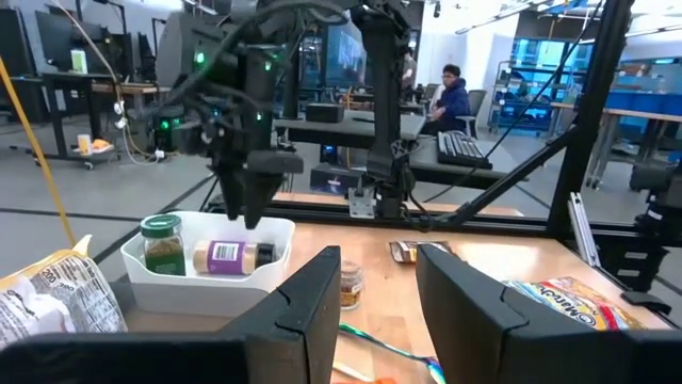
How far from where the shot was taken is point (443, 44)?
5.019 metres

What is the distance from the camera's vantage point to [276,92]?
0.421m

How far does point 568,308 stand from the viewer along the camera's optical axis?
42.0cm

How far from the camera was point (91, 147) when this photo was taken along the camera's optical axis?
3.651 meters

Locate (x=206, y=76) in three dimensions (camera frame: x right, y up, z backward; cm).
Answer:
(-14.3, 12.4, -35.6)

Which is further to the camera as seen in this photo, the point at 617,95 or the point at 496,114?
the point at 496,114

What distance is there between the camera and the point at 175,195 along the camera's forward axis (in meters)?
3.121

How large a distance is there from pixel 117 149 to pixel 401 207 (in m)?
4.294

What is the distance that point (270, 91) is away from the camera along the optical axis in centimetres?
41.0

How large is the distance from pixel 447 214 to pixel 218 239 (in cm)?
45.3

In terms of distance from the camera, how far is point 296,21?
1.327 ft

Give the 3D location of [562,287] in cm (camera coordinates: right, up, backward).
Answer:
(30.2, -12.7, -47.4)

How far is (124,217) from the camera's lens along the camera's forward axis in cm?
263.5

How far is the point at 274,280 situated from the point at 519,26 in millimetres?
5805

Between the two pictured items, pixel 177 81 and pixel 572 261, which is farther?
pixel 572 261

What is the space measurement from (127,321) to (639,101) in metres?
4.858

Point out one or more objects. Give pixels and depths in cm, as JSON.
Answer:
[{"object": "green lid", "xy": [161, 224], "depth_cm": 41.3}]

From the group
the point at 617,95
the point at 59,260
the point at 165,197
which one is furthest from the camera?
the point at 617,95
